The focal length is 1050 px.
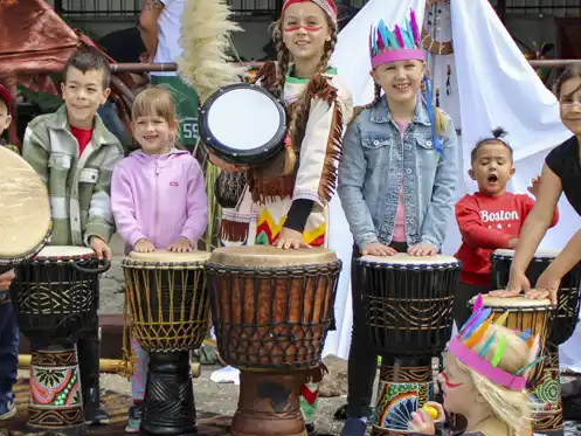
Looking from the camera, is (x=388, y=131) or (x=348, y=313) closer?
(x=388, y=131)

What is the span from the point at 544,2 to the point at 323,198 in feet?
32.7

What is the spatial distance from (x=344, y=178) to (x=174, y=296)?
842 mm

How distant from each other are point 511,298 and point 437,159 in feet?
2.12

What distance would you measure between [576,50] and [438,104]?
6.44 metres

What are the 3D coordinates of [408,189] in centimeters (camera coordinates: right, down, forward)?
(45, -11, 407)

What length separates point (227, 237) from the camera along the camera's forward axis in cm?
411

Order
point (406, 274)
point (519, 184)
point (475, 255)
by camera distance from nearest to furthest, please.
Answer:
point (406, 274) < point (475, 255) < point (519, 184)

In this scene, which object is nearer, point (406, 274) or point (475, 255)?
point (406, 274)

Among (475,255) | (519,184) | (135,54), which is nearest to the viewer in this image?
(475,255)

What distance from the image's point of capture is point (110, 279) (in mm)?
6258

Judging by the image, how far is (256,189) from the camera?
398 centimetres

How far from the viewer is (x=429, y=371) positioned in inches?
148

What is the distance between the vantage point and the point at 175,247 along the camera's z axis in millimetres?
3972

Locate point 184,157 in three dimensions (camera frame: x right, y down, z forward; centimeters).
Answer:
(-42, -24, 414)

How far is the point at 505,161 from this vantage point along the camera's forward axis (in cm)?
475

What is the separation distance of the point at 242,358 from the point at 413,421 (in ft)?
2.91

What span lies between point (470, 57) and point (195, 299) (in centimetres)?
266

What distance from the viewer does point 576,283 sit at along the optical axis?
4224mm

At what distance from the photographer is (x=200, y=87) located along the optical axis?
481 cm

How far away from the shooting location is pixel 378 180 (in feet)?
13.4

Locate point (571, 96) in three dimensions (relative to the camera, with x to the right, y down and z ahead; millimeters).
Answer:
(1002, -433, 3808)

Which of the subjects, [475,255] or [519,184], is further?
[519,184]
